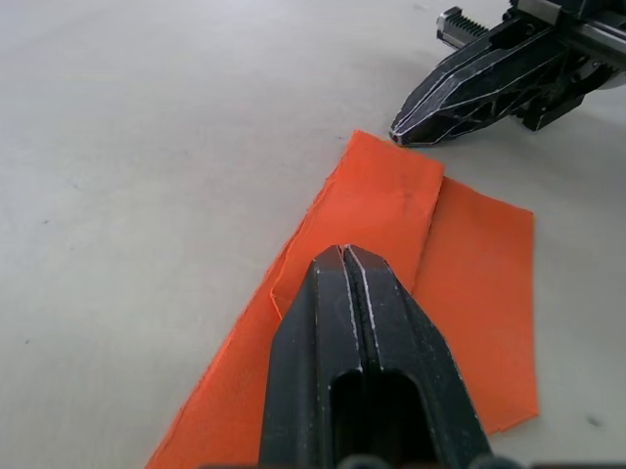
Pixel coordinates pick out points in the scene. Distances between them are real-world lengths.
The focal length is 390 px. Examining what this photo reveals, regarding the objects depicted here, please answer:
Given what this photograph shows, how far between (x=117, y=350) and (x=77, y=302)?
0.78 inches

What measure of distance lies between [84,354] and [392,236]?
90 mm

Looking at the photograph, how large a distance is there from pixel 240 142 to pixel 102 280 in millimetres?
77

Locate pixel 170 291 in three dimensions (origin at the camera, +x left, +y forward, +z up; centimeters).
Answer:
(4.1, 10.9, -1.7)

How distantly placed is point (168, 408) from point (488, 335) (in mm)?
84

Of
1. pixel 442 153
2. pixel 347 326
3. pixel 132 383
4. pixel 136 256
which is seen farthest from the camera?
pixel 442 153

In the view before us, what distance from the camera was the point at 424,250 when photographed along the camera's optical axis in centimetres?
12.0

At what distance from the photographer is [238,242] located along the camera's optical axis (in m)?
0.124

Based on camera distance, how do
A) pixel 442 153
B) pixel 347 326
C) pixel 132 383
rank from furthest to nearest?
pixel 442 153 → pixel 132 383 → pixel 347 326

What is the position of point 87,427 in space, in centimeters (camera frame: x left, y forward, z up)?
(5.0, 8.4, -4.3)

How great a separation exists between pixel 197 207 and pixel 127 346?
0.171 feet

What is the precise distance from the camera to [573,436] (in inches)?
3.73

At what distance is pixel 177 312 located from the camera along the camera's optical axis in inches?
4.15

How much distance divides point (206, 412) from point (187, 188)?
0.267 ft

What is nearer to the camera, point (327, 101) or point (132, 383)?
point (132, 383)

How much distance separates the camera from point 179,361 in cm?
9.6

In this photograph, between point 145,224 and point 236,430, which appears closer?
point 236,430

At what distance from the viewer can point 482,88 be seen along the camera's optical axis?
5.58 inches

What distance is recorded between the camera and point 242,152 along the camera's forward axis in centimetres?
15.5

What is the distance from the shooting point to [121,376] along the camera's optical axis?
0.092m

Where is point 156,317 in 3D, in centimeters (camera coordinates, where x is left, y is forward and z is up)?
(4.3, 10.4, -2.3)

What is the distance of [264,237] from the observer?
126 millimetres

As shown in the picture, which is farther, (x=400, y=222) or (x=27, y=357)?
(x=400, y=222)
